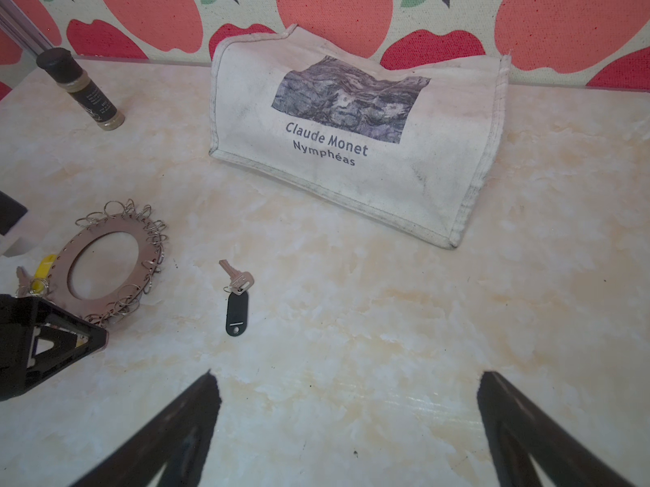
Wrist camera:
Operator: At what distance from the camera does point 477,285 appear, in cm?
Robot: ~28.2 cm
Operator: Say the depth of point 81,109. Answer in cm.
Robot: ~52.4 cm
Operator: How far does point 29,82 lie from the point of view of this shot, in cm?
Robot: ~58.9 cm
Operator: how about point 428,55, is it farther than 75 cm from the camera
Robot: No
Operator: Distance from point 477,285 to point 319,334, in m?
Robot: ~0.175 m
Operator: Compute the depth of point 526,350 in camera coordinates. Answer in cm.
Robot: ~25.0 cm
